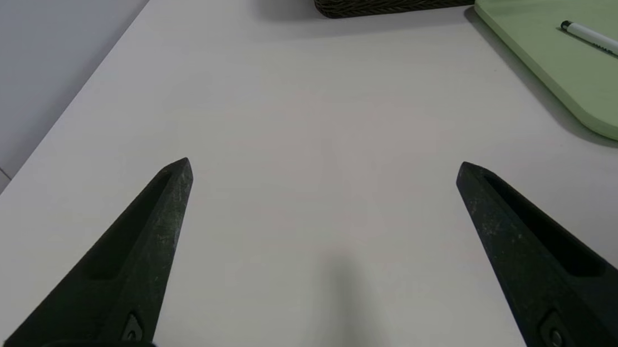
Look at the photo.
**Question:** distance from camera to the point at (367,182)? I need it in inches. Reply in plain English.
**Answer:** Seen from the camera, the point at (367,182) lies at a depth of 9.4 inches.

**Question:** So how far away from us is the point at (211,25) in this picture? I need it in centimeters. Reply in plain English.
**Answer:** The camera is separated from the point at (211,25) by 45.0 centimeters.

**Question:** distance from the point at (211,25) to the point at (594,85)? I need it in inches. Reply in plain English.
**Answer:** Between the point at (211,25) and the point at (594,85), the distance is 15.8 inches.

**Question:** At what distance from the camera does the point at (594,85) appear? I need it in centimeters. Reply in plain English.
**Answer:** The camera is separated from the point at (594,85) by 29.5 centimeters.

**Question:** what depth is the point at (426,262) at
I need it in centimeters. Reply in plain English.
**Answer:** Looking through the camera, the point at (426,262) is about 19.4 centimeters away.

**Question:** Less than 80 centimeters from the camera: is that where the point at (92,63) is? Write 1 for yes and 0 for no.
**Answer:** 1

